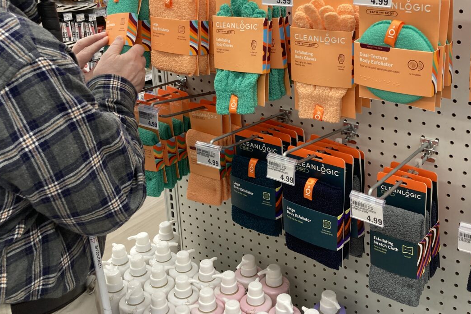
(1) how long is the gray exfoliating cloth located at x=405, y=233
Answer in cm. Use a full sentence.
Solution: A ruler laid along the gray exfoliating cloth located at x=405, y=233 would read about 14.6cm.
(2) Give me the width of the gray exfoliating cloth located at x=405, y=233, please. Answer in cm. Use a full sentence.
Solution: To grasp the gray exfoliating cloth located at x=405, y=233, the gripper must open about 8.5cm.
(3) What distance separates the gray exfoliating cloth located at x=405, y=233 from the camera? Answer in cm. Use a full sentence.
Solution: Relative to the camera, the gray exfoliating cloth located at x=405, y=233 sits at a depth of 109.1cm.
